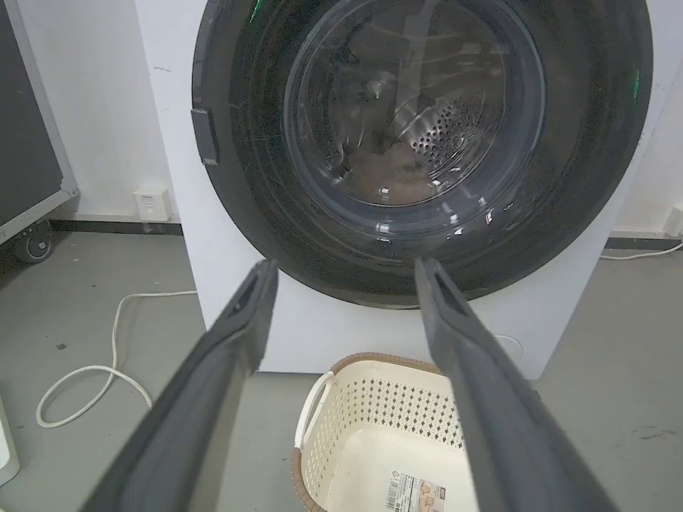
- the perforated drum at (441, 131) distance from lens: 17.7 in
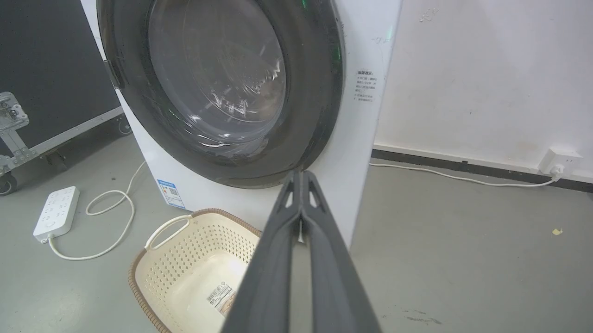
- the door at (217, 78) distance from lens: 18.8 in
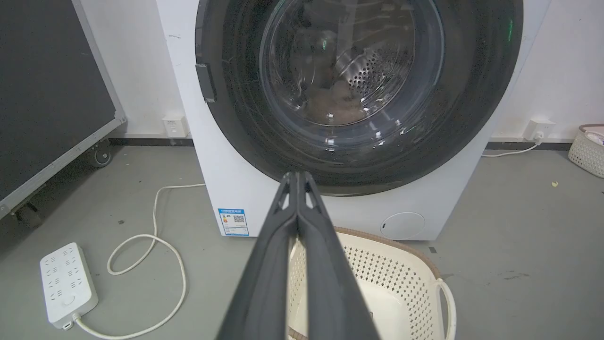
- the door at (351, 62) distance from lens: 16.6 in
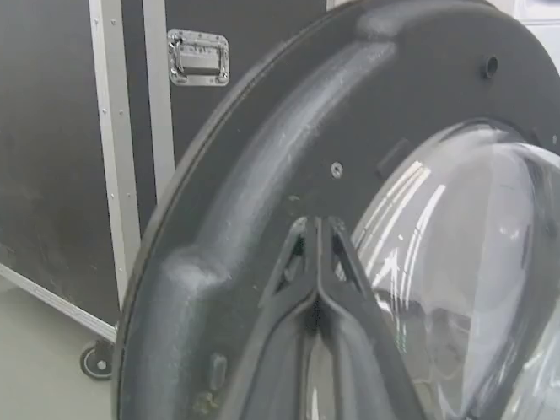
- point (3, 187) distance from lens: 43.2 in
